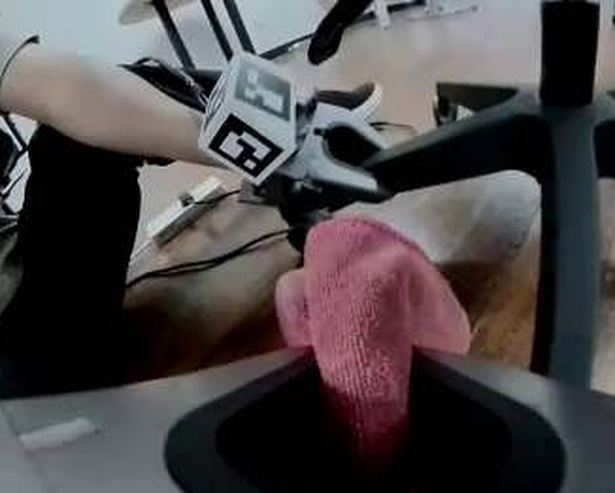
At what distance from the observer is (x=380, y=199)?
28.4 cm

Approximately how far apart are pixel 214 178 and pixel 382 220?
429 mm

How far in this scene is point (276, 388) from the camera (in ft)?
0.257

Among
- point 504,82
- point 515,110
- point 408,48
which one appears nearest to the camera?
point 515,110

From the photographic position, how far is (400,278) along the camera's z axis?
10.1 cm

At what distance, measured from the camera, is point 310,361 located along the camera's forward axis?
9.5 cm

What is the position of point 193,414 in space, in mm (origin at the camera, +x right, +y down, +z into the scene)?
(-25, 35, 57)

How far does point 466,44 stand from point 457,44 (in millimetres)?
53

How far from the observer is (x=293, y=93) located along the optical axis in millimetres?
241

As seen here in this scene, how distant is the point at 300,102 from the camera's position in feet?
0.838

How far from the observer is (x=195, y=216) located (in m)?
0.617

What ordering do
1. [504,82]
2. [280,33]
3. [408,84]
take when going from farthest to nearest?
[280,33]
[408,84]
[504,82]

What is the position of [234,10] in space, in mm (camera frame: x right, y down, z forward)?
(-496, -1344, 1359)

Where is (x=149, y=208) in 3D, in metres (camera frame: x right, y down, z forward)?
(-0.442, -0.094, 0.775)

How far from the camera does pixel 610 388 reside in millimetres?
149

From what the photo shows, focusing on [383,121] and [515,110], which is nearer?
[515,110]

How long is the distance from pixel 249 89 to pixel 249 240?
1.016ft

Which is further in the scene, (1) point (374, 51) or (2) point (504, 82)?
(1) point (374, 51)

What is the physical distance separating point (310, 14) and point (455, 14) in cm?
141.3

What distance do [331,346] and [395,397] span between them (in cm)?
2.7

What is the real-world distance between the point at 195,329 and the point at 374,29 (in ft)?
7.636

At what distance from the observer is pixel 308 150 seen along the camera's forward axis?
26.2cm
